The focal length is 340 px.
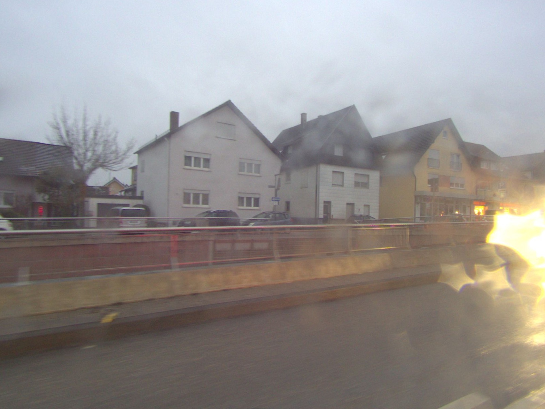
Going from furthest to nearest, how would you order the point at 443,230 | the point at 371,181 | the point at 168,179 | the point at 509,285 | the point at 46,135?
1. the point at 371,181
2. the point at 168,179
3. the point at 46,135
4. the point at 443,230
5. the point at 509,285

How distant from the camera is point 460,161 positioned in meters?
43.7

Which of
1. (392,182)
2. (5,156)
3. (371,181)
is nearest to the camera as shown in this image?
(5,156)

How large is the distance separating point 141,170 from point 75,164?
17986 millimetres

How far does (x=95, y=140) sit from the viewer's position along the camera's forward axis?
13009mm

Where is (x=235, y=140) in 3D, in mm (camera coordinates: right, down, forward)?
(-3048, -5043, 27695)

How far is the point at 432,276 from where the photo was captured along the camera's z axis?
24.9 ft

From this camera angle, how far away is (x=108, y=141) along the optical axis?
1283 cm

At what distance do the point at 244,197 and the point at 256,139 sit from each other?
4860 mm

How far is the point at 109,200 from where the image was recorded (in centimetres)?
2623

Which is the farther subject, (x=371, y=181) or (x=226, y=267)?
(x=371, y=181)

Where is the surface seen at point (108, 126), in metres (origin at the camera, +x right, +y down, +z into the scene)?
(-6.72, -3.05, 13.50)

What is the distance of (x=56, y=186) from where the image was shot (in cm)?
2608

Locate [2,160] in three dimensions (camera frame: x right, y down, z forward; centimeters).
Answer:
(-2277, -360, 2734)

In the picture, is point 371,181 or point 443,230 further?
point 371,181

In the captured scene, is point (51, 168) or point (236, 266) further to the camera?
point (51, 168)

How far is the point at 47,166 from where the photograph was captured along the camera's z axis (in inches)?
1125

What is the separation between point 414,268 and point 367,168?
102 feet

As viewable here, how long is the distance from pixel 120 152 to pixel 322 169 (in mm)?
22789

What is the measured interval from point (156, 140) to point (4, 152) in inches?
554

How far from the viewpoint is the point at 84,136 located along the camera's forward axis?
14.1m

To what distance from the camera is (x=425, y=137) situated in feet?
134

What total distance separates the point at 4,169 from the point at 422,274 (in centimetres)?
3168
